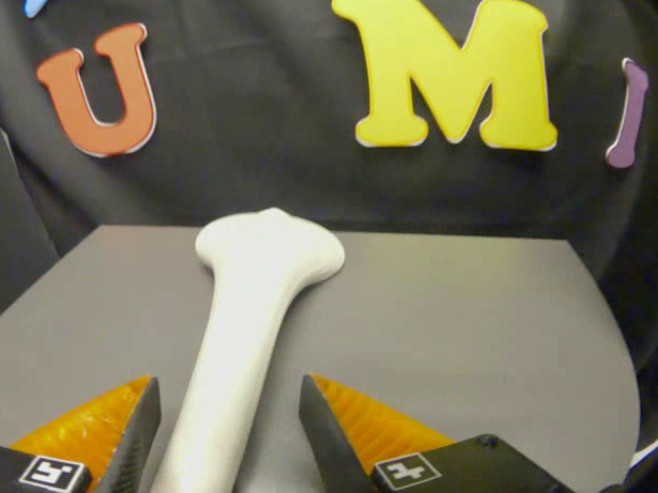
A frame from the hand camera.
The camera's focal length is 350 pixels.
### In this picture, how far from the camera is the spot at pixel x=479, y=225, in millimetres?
Estimated at 618 mm.

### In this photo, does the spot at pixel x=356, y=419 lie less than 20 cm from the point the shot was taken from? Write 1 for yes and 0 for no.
1

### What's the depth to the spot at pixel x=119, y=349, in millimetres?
It's about 191 mm away.

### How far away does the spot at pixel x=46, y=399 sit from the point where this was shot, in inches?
5.5 in or so.

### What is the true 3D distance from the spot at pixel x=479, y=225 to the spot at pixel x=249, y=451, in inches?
About 23.8 in.

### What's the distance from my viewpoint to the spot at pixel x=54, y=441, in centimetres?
Depth: 6.1 cm.

